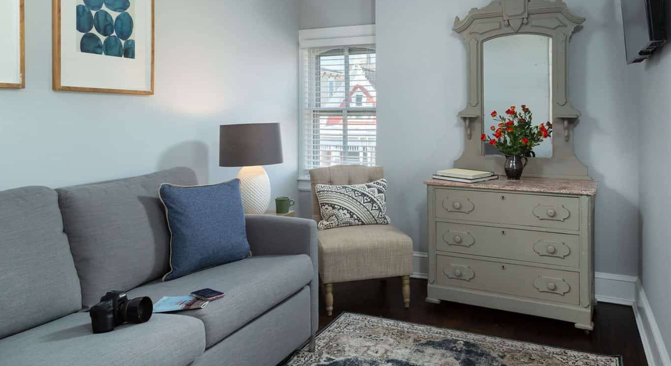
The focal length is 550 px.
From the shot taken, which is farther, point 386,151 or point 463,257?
point 386,151

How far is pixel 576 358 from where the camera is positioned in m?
2.68

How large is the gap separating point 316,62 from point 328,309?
2.21 metres

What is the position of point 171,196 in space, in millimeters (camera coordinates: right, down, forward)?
(-751, 63, 2548)

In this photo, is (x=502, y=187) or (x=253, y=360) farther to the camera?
(x=502, y=187)

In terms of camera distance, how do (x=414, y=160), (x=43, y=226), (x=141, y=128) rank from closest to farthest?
(x=43, y=226), (x=141, y=128), (x=414, y=160)

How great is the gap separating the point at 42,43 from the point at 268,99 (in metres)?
1.93

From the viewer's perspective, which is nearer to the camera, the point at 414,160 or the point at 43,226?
the point at 43,226

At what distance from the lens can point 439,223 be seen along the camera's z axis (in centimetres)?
346

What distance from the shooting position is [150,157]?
3.09m

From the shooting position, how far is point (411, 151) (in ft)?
13.4

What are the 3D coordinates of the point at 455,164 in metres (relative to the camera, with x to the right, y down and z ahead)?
(0.84, -0.13, 3.90)

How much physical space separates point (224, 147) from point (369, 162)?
1.53 metres

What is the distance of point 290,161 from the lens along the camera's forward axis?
15.0ft

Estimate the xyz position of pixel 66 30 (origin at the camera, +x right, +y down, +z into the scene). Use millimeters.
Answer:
(-1227, -693, 2539)

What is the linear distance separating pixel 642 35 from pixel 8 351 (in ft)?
8.54

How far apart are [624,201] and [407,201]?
146 cm

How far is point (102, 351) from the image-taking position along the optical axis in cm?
164

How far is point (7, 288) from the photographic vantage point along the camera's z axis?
1.84 meters

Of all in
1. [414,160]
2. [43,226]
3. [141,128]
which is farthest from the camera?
[414,160]

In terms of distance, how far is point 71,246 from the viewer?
7.25 ft

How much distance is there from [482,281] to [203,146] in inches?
75.7

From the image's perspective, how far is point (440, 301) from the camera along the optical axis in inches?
140
